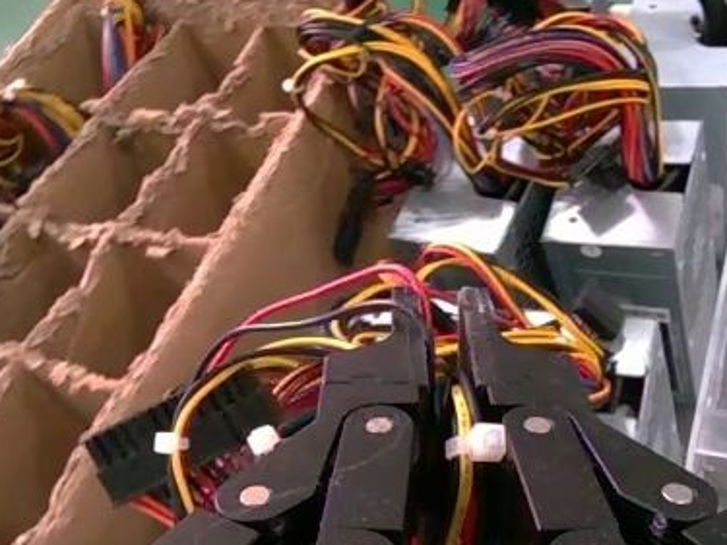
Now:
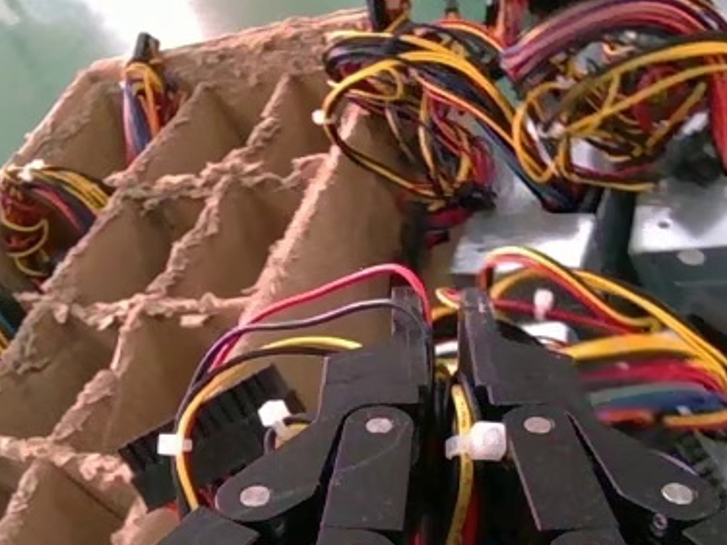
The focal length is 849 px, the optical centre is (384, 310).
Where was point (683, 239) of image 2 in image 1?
[586, 235]
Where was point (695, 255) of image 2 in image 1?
[594, 249]
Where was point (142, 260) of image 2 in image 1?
[112, 185]
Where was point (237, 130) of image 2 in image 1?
[209, 70]
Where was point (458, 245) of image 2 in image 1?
[399, 213]
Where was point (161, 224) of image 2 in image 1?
[132, 151]
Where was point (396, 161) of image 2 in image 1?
[353, 128]
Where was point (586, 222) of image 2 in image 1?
[509, 208]
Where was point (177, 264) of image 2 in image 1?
[146, 197]
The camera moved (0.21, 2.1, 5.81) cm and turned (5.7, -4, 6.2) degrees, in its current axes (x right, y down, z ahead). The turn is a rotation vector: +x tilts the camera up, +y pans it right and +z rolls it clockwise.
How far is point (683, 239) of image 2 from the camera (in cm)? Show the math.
Same point in image 1: (586, 235)
Lens distortion: small
Without the rotation = (586, 235) rotated by (-5.7, 4, -6.2) degrees = (644, 294)
Shift in y = 294 - 239 = 55 px
Pixels from centre = 294 - 310 = -16 px
Depth = (focal length * move down - pixels from centre * move ahead) / shift = (849 * 2.1 - (-16) * 5.81) / 55 = (1782.9 - (-92.96)) / 55 = 1875.86 / 55 = 34.1 cm
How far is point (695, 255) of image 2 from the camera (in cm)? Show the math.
Same point in image 1: (594, 249)
Lens distortion: small
Without the rotation = (594, 249) rotated by (-5.7, 4, -6.2) degrees = (654, 307)
Shift in y = 307 - 255 = 52 px
Pixels from centre = 307 - 310 = -3 px
Depth = (focal length * move down - pixels from centre * move ahead) / shift = (849 * 2.1 - (-3) * 5.81) / 52 = (1782.9 - (-17.43)) / 52 = 1800.33 / 52 = 34.6 cm
